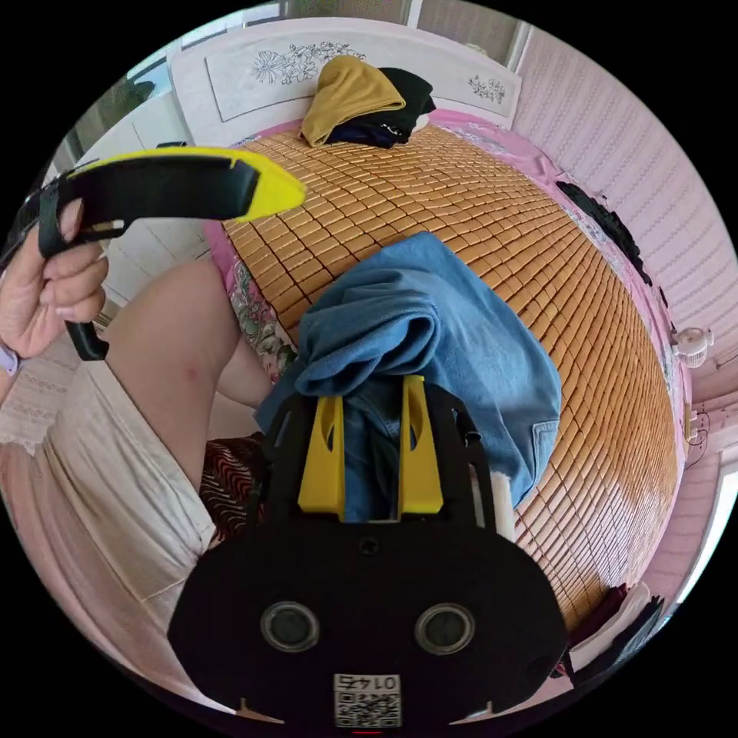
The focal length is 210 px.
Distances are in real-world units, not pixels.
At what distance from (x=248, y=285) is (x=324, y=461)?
279 mm

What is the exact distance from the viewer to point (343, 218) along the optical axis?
278 mm

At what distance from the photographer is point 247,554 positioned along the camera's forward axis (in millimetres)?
39

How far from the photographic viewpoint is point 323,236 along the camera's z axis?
26.4 cm

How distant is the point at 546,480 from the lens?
0.654 feet

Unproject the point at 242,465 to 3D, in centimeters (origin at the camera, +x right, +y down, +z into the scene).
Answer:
(-26.2, 18.3, 37.7)

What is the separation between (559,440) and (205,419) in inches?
18.84

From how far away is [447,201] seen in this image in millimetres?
309

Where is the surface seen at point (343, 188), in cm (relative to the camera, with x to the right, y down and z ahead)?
(-4.8, -33.3, 29.8)

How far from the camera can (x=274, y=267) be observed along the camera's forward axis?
24.9 centimetres

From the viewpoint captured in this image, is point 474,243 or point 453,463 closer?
point 453,463

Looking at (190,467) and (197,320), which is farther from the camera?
(197,320)

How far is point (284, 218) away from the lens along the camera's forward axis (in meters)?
0.27

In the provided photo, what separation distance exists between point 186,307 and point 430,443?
13.15 inches

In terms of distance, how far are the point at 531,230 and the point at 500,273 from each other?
0.717 feet

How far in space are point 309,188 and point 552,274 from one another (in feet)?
1.57

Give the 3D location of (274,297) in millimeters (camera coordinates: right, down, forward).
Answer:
(-117, -95, 238)

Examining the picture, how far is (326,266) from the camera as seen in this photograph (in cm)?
25.0

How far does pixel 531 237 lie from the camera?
30.9 cm

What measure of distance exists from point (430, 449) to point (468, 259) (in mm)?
302

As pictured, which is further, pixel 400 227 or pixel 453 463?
pixel 400 227

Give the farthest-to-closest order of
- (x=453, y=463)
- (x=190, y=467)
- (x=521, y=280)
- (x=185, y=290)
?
1. (x=521, y=280)
2. (x=185, y=290)
3. (x=190, y=467)
4. (x=453, y=463)

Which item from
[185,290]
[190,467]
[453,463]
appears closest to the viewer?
[453,463]
